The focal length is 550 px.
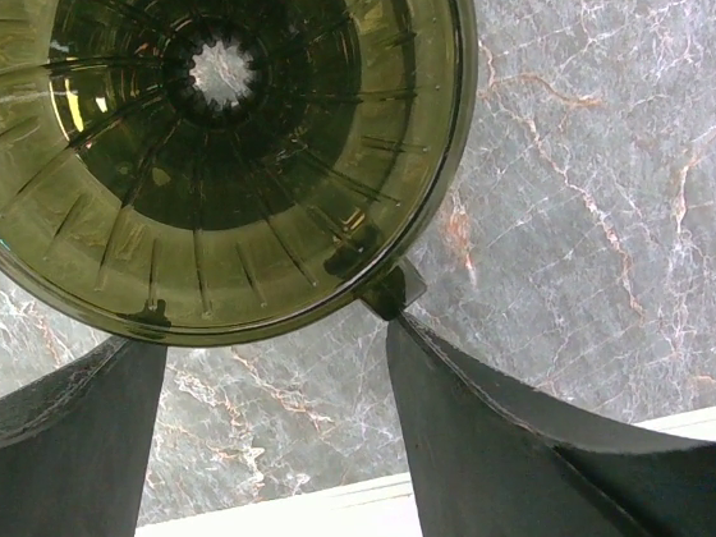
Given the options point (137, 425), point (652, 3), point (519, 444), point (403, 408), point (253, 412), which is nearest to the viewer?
point (519, 444)

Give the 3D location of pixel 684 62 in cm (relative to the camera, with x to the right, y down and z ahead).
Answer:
(10.8, -6.9, 19.9)

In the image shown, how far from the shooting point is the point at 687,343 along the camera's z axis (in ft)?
0.81

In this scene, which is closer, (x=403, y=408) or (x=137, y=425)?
(x=137, y=425)

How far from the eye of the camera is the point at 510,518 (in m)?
0.07

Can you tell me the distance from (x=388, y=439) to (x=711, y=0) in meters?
0.19

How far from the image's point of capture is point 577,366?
24.1 cm

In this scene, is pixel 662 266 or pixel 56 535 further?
pixel 662 266

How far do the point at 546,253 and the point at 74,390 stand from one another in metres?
0.18

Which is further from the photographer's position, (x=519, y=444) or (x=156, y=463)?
(x=156, y=463)

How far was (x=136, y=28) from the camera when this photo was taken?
0.15 meters

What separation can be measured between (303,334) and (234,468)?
7.1 centimetres

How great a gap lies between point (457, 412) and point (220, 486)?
0.17 meters

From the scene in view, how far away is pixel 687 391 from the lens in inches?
10.07

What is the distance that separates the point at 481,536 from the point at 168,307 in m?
0.08

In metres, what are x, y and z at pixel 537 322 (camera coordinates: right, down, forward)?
(0.070, 0.021, 0.229)

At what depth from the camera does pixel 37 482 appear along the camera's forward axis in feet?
0.22

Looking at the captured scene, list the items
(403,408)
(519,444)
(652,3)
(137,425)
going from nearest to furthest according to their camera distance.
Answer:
(519,444)
(137,425)
(403,408)
(652,3)

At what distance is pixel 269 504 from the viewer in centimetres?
24.3

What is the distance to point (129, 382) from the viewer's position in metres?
0.11

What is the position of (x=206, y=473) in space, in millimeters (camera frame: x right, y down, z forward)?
(-65, 88, 231)

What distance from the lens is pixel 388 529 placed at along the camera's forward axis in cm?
26.2

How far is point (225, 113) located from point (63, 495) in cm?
12.1
